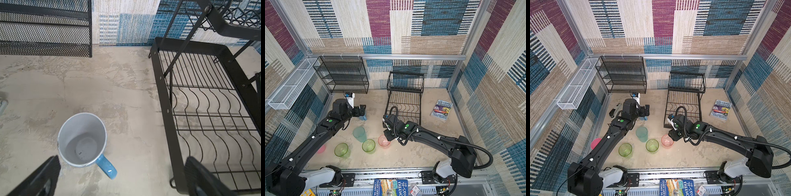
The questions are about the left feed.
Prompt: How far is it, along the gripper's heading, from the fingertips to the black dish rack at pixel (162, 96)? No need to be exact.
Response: Around 27 centimeters to go.

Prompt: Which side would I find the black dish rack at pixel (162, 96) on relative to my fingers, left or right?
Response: Right!

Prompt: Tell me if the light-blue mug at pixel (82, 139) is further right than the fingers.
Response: no

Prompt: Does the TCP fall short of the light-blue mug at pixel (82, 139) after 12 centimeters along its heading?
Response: yes

